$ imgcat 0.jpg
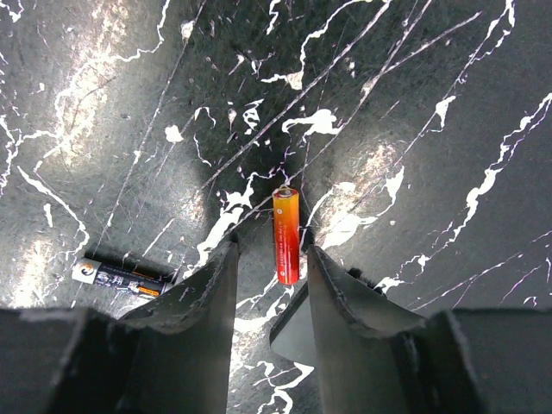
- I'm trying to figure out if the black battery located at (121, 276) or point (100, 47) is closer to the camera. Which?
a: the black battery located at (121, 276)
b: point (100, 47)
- b
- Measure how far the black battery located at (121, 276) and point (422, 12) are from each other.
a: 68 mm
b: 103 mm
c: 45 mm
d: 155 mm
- d
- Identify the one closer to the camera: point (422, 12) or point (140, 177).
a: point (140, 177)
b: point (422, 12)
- b
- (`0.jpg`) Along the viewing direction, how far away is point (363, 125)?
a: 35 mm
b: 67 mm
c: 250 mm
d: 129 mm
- d
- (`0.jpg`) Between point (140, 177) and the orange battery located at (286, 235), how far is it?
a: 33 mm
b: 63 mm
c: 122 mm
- b
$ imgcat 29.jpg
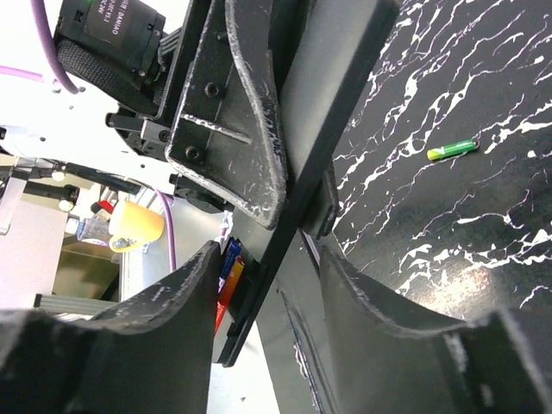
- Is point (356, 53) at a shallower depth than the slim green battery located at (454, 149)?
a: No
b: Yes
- b
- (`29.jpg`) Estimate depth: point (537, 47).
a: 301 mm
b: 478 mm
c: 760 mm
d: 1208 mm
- a
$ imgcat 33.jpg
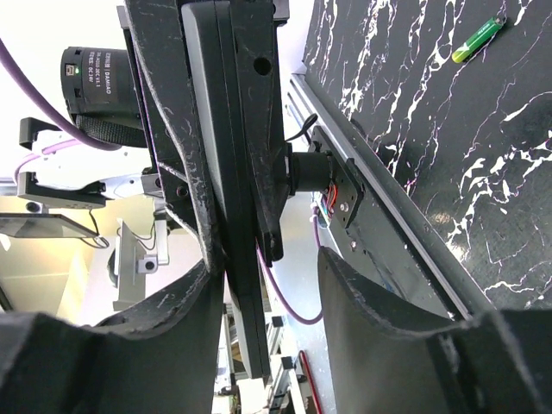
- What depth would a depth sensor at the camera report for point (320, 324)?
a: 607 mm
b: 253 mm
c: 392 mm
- a
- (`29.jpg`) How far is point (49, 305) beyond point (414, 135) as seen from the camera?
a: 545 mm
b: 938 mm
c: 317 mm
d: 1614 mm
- d
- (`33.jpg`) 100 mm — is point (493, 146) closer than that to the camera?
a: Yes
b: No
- b
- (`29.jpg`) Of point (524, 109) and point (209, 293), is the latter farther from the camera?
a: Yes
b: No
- b
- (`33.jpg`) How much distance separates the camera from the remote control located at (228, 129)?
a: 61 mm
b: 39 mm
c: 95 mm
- c
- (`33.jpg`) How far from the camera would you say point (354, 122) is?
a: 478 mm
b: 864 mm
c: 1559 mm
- a
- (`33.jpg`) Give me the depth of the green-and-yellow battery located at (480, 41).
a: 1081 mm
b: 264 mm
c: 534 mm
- b
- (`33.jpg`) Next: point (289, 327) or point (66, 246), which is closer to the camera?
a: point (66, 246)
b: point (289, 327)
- b
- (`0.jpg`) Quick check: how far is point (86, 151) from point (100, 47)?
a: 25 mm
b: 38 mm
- b
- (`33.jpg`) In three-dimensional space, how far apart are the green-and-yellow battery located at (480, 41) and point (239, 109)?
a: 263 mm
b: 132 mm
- a
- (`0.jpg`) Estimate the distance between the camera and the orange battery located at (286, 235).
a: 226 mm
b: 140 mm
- b
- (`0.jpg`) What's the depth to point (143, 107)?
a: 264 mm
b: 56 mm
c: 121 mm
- c
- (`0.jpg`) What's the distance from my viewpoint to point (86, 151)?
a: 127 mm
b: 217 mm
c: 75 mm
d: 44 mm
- a
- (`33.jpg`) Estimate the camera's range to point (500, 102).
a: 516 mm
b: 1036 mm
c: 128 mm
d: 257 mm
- d
